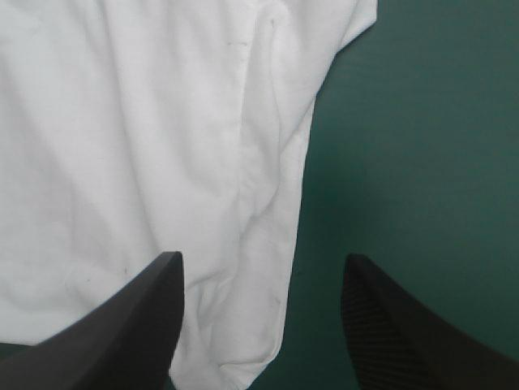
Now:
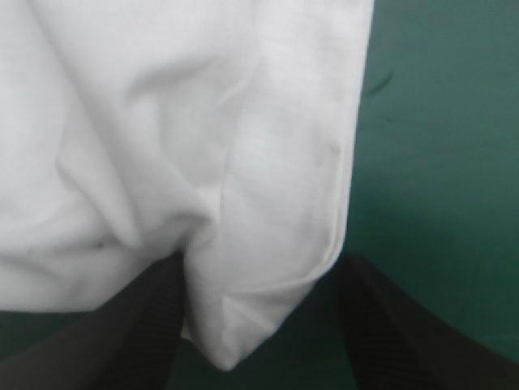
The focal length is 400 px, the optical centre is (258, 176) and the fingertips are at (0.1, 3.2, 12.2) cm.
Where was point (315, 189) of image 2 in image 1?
[268, 318]
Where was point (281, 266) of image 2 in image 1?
[251, 354]
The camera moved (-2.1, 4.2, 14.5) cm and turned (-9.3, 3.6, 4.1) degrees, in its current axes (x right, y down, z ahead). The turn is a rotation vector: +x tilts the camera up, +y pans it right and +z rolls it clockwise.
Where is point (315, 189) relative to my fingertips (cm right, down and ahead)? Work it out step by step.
Match in image 1: (268, 318)
Lens distortion: small
Without the rotation = (268, 318) rotated by (9.3, -3.6, -4.1) degrees = (250, 248)
Disparity in x = 250 - 315 = -65 px
Pixels from centre = 250 - 258 = -8 px
Depth = (focal length * move right - pixels from centre * move ahead) / disparity = (400 * (-2.1) - (-8) * 14.5) / (-65) = (-840 - (-116)) / (-65) = -724 / (-65) = 11.1 cm
Right of the camera = (x - centre x) * depth / focal length = (315 - 258) * 11.1 / 400 = 1.6 cm
Down from the camera = (y - centre y) * depth / focal length = (189 - 176) * 11.1 / 400 = 0.4 cm
From the fingertips = (right, down, depth) - fingertips = (1.6, 0.4, 11.1) - (0.1, 3.2, 12.2) = (1.5, -2.8, -1.1) cm
If I closed now, would that point be between the fingertips? no
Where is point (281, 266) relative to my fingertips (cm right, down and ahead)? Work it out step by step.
Match in image 1: (251, 354)
Lens distortion: small
Without the rotation = (251, 354) rotated by (9.3, -3.6, -4.1) degrees = (237, 282)
Disparity in x = 237 - 281 = -44 px
Pixels from centre = 237 - 258 = -21 px
Depth = (focal length * move right - pixels from centre * move ahead) / disparity = (400 * (-2.1) - (-21) * 14.5) / (-44) = (-840 - (-304.5)) / (-44) = -535.5 / (-44) = 12.2 cm
Right of the camera = (x - centre x) * depth / focal length = (281 - 258) * 12.2 / 400 = 0.7 cm
Down from the camera = (y - centre y) * depth / focal length = (266 - 176) * 12.2 / 400 = 2.7 cm
From the fingertips = (right, down, depth) - fingertips = (0.7, 2.7, 12.2) - (0.1, 3.2, 12.2) = (0.6, -0.5, 0.0) cm
If I closed now, would that point be between the fingertips? yes
